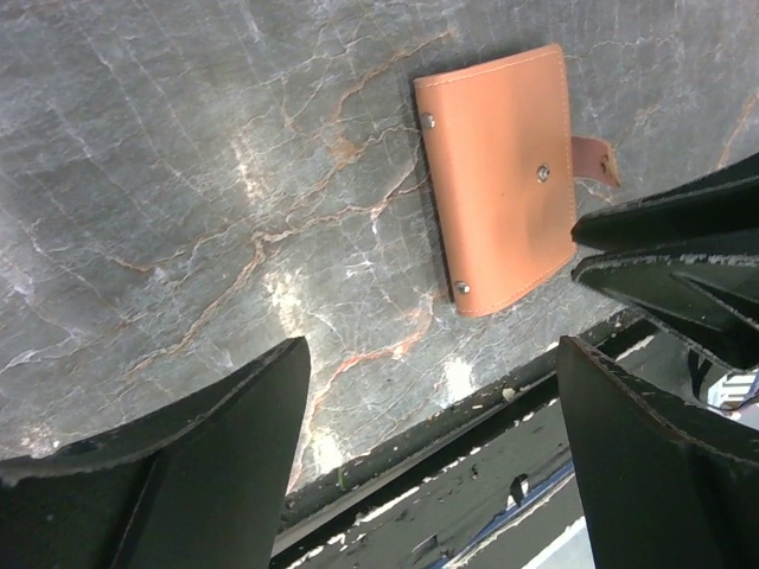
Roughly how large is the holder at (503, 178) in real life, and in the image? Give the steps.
True size ~ 10.5 cm
Edges: (501, 58), (543, 282)
Size in the image = sqrt((543 - 501)**2 + (282 - 58)**2) = 228 px
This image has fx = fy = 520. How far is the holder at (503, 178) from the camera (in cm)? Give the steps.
Depth = focal length * true size / size in the image = 520 * 10.5 / 228 = 23.9 cm
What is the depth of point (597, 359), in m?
0.12
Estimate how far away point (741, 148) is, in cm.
37.9
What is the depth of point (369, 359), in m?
0.23
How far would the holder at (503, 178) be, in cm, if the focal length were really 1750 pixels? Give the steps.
Depth = focal length * true size / size in the image = 1750 * 10.5 / 228 = 80.6 cm
